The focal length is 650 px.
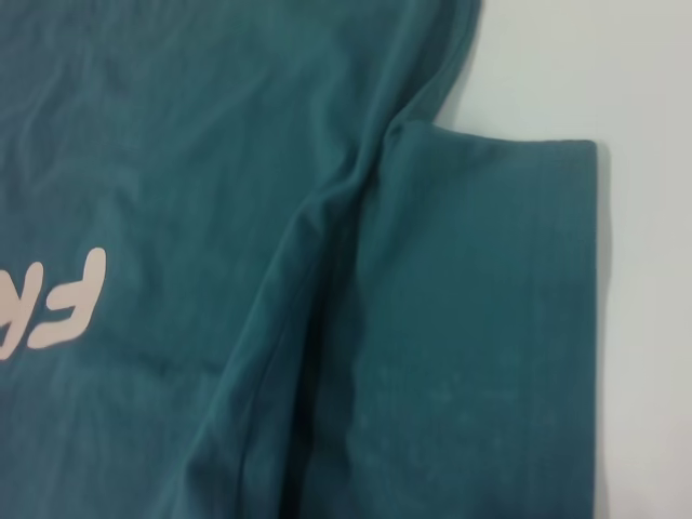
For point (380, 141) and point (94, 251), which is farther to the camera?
point (94, 251)

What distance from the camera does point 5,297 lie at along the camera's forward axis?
300mm

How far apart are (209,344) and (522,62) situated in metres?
0.161

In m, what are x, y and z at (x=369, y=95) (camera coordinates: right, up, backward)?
(0.006, 0.068, -0.267)

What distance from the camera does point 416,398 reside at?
21.3cm

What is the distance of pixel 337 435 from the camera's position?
0.711 ft

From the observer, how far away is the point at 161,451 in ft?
0.785

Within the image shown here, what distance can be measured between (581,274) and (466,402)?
5.5 cm

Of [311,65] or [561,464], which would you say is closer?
[561,464]

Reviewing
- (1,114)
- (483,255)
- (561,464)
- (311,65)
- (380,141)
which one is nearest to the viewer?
(561,464)

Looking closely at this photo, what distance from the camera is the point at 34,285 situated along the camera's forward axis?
0.296m

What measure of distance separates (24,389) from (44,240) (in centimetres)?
7.1

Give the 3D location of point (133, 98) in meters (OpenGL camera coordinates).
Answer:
(-0.107, 0.079, -0.322)

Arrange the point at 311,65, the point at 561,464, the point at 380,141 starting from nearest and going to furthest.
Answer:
the point at 561,464 < the point at 380,141 < the point at 311,65

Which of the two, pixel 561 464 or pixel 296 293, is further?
pixel 296 293

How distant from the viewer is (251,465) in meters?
0.204

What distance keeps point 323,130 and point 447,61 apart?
0.184 feet

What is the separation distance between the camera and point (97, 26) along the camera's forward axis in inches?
14.02

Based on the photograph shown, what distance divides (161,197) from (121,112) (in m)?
0.061

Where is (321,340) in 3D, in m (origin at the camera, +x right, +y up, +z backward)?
(-0.011, -0.028, -0.232)

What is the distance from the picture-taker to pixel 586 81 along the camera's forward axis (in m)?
0.239

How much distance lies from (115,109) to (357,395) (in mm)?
198

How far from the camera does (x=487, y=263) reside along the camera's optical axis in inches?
8.76
